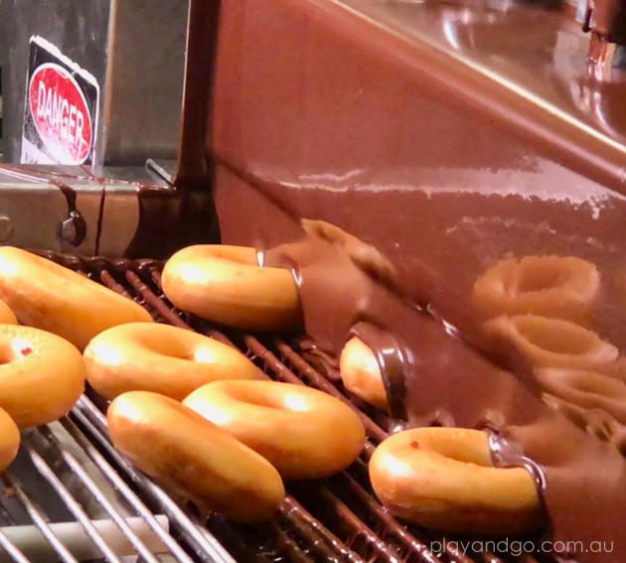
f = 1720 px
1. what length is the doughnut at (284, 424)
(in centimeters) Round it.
8 cm.
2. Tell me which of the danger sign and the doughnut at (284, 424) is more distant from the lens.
The danger sign.
